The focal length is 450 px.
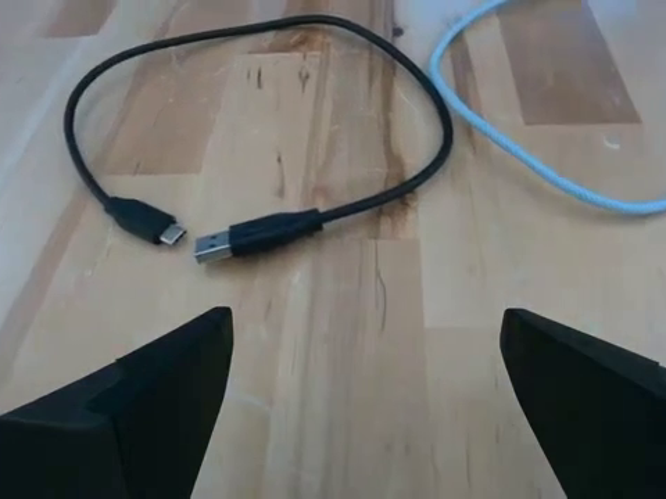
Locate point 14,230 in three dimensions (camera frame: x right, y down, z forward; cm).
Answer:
(-12.8, -0.8, 17.5)

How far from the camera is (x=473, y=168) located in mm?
177

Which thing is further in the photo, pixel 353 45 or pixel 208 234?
pixel 353 45

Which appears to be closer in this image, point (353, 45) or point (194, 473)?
point (194, 473)

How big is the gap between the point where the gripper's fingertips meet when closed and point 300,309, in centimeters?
4.1

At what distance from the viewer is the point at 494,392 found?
0.423ft

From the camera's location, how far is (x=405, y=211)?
0.549 ft

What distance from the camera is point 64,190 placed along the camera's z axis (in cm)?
18.5

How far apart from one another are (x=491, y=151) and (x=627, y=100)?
0.215 feet

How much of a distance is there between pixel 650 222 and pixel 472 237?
6.1 centimetres

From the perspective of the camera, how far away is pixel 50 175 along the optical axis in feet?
0.626

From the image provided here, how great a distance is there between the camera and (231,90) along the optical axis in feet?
0.701

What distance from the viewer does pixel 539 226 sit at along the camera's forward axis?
0.159 m

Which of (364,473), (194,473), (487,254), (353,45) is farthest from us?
(353,45)

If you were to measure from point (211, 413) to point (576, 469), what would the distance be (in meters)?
0.067

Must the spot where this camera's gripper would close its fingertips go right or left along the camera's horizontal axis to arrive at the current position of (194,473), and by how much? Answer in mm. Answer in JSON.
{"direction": "left", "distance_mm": 32}

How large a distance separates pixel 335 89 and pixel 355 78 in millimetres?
12

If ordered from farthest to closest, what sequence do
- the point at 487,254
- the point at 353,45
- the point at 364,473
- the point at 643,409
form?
the point at 353,45, the point at 487,254, the point at 364,473, the point at 643,409

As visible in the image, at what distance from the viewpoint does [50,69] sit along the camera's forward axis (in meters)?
0.238

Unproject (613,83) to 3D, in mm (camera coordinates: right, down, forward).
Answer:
(121, -72, 197)

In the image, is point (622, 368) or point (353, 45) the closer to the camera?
point (622, 368)

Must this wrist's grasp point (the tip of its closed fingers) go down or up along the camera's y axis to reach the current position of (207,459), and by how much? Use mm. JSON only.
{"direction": "down", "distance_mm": 39}

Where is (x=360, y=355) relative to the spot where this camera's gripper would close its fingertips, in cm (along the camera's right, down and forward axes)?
(0.2, 1.2, 2.8)

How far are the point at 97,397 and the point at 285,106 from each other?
0.168 metres

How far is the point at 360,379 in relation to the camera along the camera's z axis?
0.438 feet

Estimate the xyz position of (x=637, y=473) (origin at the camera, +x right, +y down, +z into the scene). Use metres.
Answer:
(0.042, 0.031, 0.062)

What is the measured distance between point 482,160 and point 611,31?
0.355ft
